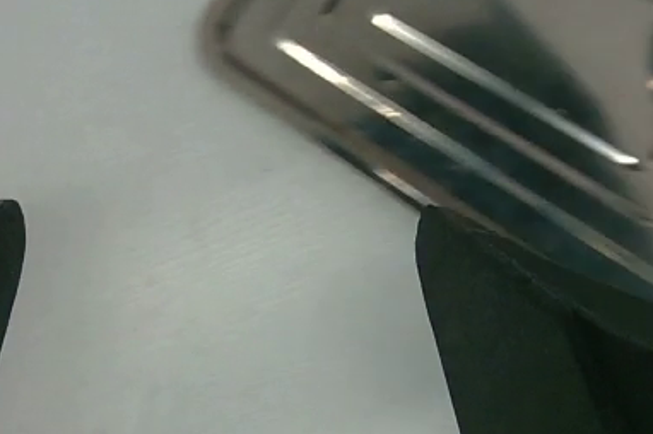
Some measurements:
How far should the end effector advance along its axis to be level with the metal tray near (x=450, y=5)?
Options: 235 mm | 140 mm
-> 235 mm
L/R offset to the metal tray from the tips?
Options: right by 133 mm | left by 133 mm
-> right by 133 mm
